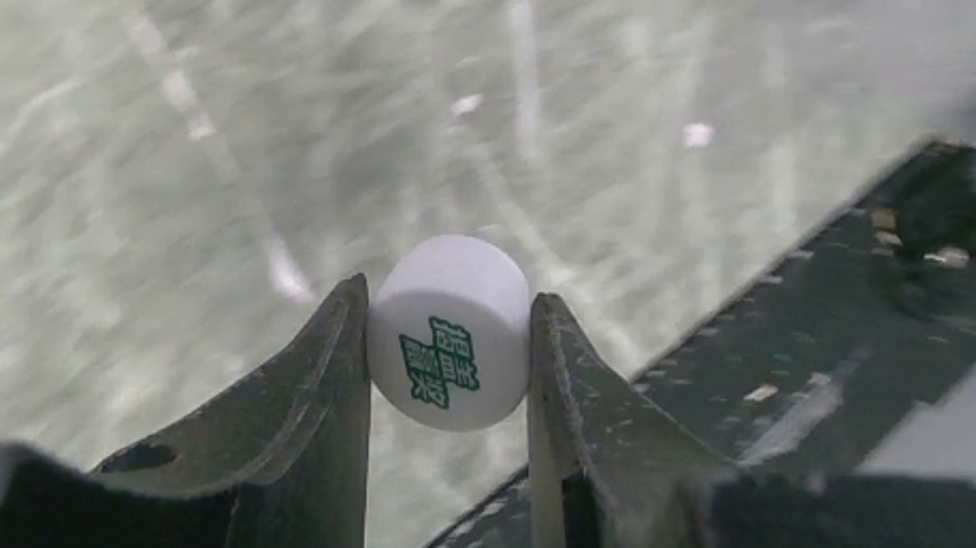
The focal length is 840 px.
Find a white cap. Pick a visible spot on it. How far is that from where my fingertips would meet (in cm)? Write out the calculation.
Where the fingertips would meet: pixel (462, 305), depth ~ 14.9 cm
White cap: pixel (448, 323), depth ~ 13.1 cm
Forward = object depth - fingertip depth = 13.1 - 14.9 = -1.8 cm
Right of the fingertips ~ -0.2 cm
Down from the fingertips ~ 0.1 cm
Distance = sqrt(forward**2 + right**2 + down**2) = sqrt((-1.8)**2 + (-0.2)**2 + 0.1**2) = 1.8 cm
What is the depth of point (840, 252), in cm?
39.0
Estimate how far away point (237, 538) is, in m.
0.056
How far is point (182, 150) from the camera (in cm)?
26.1
